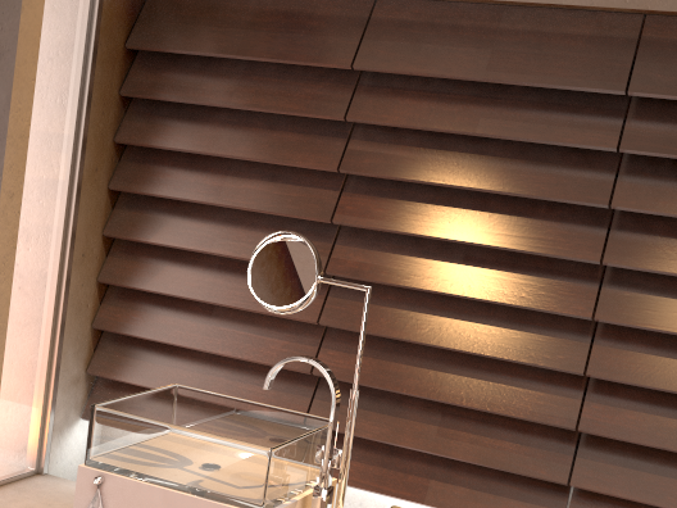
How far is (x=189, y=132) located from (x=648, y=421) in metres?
2.01

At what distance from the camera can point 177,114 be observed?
177 inches

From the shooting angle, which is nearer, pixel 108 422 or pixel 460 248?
pixel 108 422

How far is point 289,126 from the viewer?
4321 millimetres

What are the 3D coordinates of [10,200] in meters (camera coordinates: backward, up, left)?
(-3.22, 0.15, 0.94)

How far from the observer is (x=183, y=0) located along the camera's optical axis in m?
4.53

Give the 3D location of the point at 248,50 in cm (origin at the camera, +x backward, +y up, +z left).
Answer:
(-430, 77, 34)

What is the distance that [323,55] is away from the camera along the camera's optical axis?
13.8 ft

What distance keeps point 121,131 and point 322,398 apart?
1341 millimetres

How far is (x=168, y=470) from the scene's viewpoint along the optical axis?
87.1 inches

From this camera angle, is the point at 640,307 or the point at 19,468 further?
the point at 19,468

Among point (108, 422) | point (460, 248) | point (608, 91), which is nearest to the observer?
point (108, 422)

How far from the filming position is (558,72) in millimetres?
3881

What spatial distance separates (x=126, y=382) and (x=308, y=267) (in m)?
2.27

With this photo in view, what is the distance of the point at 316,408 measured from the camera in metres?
4.25

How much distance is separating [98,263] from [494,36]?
1807 mm

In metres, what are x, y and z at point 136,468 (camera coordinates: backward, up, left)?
(-2.24, -0.42, 0.40)

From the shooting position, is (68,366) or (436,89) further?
(68,366)

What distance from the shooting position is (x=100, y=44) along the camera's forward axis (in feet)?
14.3

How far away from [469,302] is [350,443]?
69.3 inches

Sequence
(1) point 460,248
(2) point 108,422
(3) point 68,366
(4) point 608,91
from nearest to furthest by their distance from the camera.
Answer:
1. (2) point 108,422
2. (4) point 608,91
3. (1) point 460,248
4. (3) point 68,366

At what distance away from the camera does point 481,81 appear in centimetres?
397

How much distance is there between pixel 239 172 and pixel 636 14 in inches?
61.8
